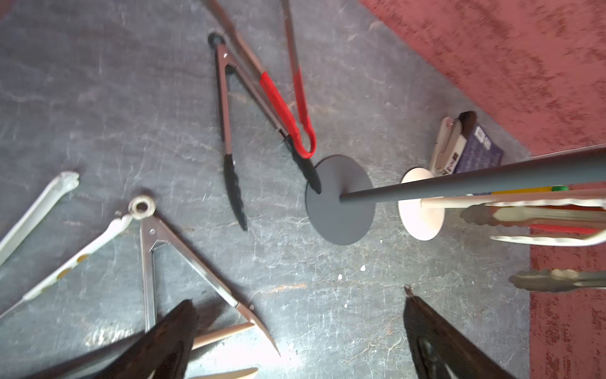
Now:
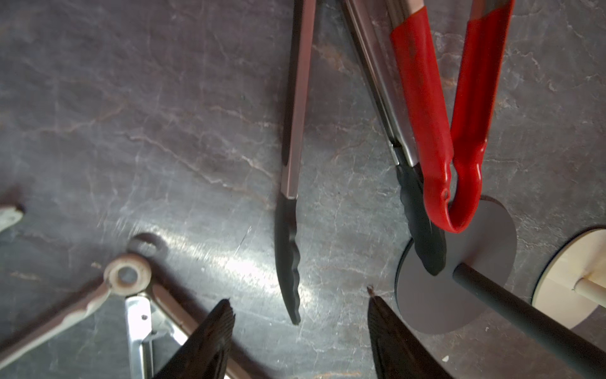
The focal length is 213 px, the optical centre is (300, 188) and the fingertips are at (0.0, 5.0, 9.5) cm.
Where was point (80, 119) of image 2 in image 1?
[115, 132]
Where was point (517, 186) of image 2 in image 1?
[357, 149]
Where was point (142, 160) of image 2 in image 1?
[147, 150]
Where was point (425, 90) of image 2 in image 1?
[276, 98]
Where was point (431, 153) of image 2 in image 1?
[289, 123]
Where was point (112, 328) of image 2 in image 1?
[126, 259]
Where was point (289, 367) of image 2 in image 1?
[252, 283]
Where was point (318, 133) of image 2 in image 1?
[239, 130]
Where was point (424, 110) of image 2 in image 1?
[279, 106]
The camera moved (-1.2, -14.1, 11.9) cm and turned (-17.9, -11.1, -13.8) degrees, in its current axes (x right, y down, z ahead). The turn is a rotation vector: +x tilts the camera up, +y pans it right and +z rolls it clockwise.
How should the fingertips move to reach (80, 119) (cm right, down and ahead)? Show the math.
In image 1: (115, 132)
Lens distortion: small
Corrected for the turn = (115, 132) rotated by (17.9, 11.1, 13.8) degrees = (180, 25)
Parallax in x = 180 - 80 = 100 px
Pixels from centre = 180 - 300 = -120 px
Depth = (focal length * move right - pixels from centre * move ahead) / parallax = (213 * (-1.2) - (-120) * 11.9) / 100 = (-255.6 - (-1428)) / 100 = 1172.4 / 100 = 11.7 cm
Right of the camera: about -12.2 cm
Down from the camera: about -3.5 cm
From the fingertips = (right, down, depth) - fingertips = (-12.2, -3.5, 11.7) - (0.0, 5.0, 9.5) = (-12.2, -8.5, 2.2) cm
Between the fingers? no
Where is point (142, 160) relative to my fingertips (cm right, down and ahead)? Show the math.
In image 1: (147, 150)
Lens distortion: small
Corrected for the turn = (147, 150) rotated by (17.9, 11.1, 13.8) degrees = (208, 51)
Parallax in y = 51 - 160 = -109 px
Pixels from centre = 51 - 188 = -137 px
Depth = (focal length * move down - pixels from centre * move ahead) / parallax = (213 * (-14.1) - (-137) * 11.9) / (-109) = (-3003.3 - (-1630.3)) / (-109) = -1373 / (-109) = 12.6 cm
Right of the camera: about -9.4 cm
Down from the camera: about -1.5 cm
From the fingertips = (right, down, depth) - fingertips = (-9.4, -1.5, 12.6) - (0.0, 5.0, 9.5) = (-9.4, -6.5, 3.1) cm
Between the fingers? no
